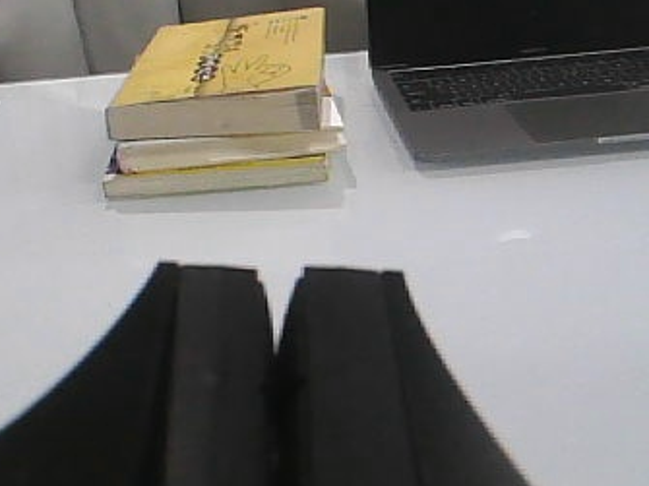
Q: Is it point (x=186, y=320) or point (x=64, y=485) that's closer to the camera? Tell me briefly.
A: Looking at point (x=186, y=320) and point (x=64, y=485), what sits nearer the lens is point (x=64, y=485).
